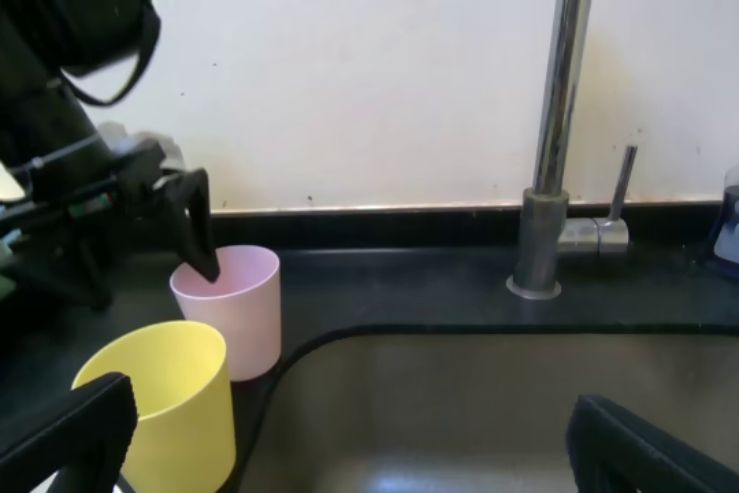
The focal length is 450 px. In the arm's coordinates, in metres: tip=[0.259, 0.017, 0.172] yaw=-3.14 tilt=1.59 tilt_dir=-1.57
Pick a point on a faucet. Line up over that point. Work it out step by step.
Faucet: at (552, 233)
Spot straight below the gripper: below the picture
Offset right in the picture ~ 0.161 m
Offset up in the picture ~ 0.286 m
Picture right, in the arm's axes = (cos(yaw), sin(yaw)) = (cos(-3.14), sin(-3.14)) = (-1.000, -0.002)
Picture up, in the arm's axes = (-sin(yaw), cos(yaw)) = (0.002, -1.000)
Move = offset right * picture right + offset up * picture up = 0.161 * (-1.000, -0.002) + 0.286 * (0.002, -1.000) = (-0.160, -0.286) m
Target = tip + move = (0.259, 0.017) + (-0.160, -0.286) = (0.099, -0.269) m
Distance to move = sqrt((-0.160)**2 + (-0.286)**2) = 0.328 m
Already lined up (within 0.02 m)? 0.328 >= 0.02, so no
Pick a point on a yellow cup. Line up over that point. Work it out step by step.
Yellow cup: at (169, 355)
Spot straight below the gripper: below the picture
Offset right in the picture ~ -0.121 m
Offset up in the picture ~ 0.137 m
Picture right, in the arm's axes = (cos(yaw), sin(yaw)) = (cos(-3.14), sin(-3.14)) = (-1.000, -0.002)
Picture up, in the arm's axes = (-sin(yaw), cos(yaw)) = (0.002, -1.000)
Move = offset right * picture right + offset up * picture up = -0.121 * (-1.000, -0.002) + 0.137 * (0.002, -1.000) = (0.121, -0.137) m
Target = tip + move = (0.259, 0.017) + (0.121, -0.137) = (0.380, -0.120) m
Distance to move = sqrt(0.121**2 + (-0.137)**2) = 0.183 m
Already lined up (within 0.02 m)? 0.183 >= 0.02, so no
